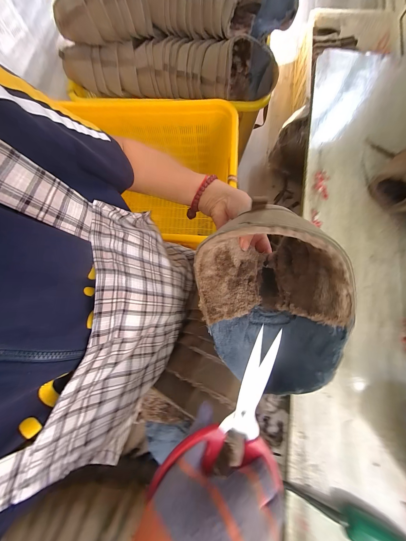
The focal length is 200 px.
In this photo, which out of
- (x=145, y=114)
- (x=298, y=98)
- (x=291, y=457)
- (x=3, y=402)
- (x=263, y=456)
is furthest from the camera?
(x=298, y=98)

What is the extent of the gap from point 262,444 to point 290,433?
262 mm

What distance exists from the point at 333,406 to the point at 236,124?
86.7 centimetres

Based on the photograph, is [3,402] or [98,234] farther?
[98,234]

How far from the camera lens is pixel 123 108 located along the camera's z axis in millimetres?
700

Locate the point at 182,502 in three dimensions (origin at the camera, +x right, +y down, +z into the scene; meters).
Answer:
(-0.015, 0.171, 0.144)

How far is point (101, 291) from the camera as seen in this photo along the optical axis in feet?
0.58

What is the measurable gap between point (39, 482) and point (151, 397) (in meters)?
0.20

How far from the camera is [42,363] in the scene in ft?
0.47

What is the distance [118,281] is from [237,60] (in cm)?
86.5

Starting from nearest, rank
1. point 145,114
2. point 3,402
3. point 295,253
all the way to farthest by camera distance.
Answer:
point 3,402 < point 295,253 < point 145,114

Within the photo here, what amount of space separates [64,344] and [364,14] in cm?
203.7

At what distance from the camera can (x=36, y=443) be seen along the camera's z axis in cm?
15.3

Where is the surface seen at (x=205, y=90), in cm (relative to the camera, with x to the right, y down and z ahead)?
(1.0, -66.1, 71.9)

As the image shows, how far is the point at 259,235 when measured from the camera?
0.32 meters

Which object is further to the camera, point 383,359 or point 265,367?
point 383,359

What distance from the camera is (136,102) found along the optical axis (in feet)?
2.28

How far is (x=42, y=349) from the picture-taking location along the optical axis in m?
0.14

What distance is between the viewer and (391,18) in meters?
1.03

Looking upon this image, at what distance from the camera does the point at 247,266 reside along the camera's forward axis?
0.29m

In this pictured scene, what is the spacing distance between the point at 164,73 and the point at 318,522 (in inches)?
50.96

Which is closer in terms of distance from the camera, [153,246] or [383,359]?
[153,246]

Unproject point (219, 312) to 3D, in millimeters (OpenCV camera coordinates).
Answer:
(21, 54, 252)
